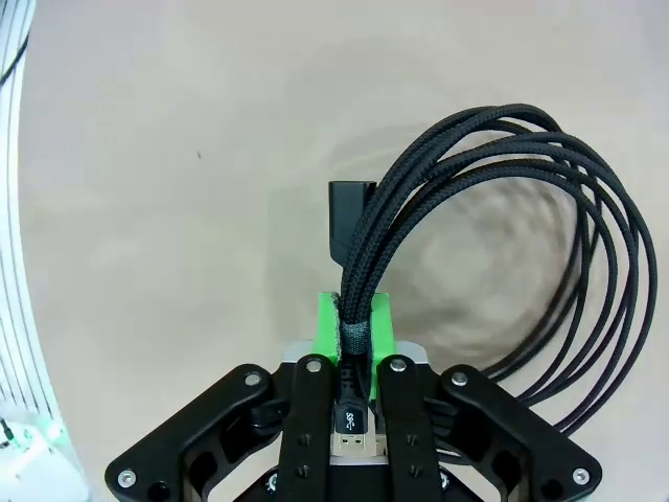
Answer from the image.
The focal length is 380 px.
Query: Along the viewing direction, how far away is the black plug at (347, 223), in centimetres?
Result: It's about 14.5 cm away.
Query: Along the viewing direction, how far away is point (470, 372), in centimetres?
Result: It's about 10.2 cm away.
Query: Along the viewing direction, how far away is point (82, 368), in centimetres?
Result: It's about 21.0 cm away.
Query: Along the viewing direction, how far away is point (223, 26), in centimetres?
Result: It's about 16.4 cm away.
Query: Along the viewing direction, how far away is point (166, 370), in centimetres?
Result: It's about 20.7 cm away.
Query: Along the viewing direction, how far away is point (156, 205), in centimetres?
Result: It's about 18.5 cm away.
